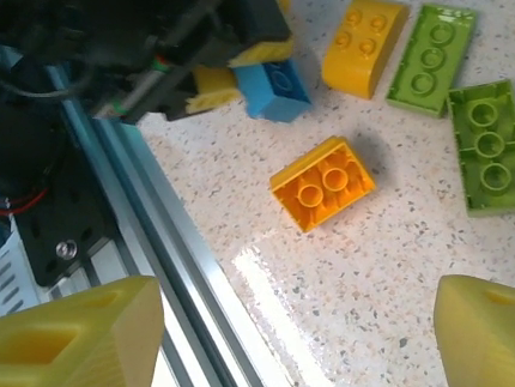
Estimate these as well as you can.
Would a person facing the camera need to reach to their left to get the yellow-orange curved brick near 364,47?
yes
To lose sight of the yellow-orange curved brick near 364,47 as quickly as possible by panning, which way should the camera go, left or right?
left
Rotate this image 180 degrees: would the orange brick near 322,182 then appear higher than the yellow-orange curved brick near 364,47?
yes
